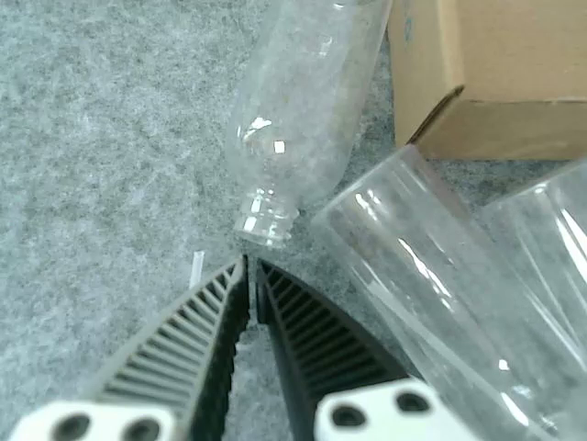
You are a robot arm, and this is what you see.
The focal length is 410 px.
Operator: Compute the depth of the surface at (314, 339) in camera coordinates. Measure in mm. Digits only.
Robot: 98
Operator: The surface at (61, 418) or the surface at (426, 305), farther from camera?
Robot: surface at (426, 305)
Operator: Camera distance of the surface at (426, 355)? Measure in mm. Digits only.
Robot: 142
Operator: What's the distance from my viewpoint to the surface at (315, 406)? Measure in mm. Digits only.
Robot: 80
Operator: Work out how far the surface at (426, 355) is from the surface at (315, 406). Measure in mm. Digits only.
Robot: 76
